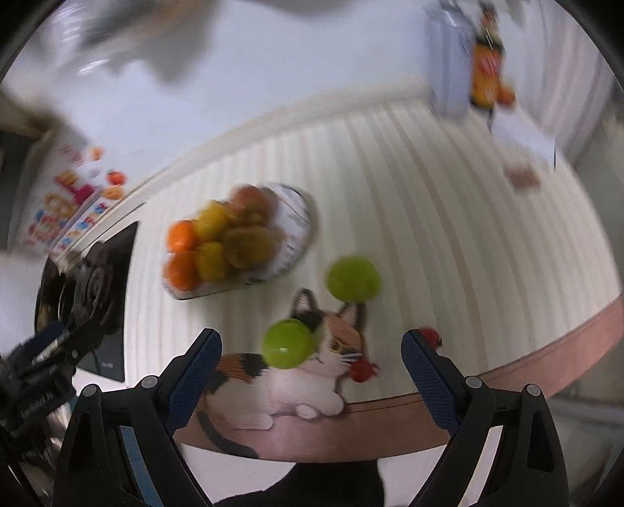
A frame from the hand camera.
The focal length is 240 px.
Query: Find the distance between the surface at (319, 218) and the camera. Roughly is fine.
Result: 35 cm
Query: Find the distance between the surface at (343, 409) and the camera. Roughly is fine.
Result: 25 cm
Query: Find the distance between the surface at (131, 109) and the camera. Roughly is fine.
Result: 30 cm
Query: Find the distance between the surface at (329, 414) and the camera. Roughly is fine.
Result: 25 cm
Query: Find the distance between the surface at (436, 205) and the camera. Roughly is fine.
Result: 30 cm
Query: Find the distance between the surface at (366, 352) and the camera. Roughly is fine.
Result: 27 cm
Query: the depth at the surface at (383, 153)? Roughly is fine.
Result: 35 cm
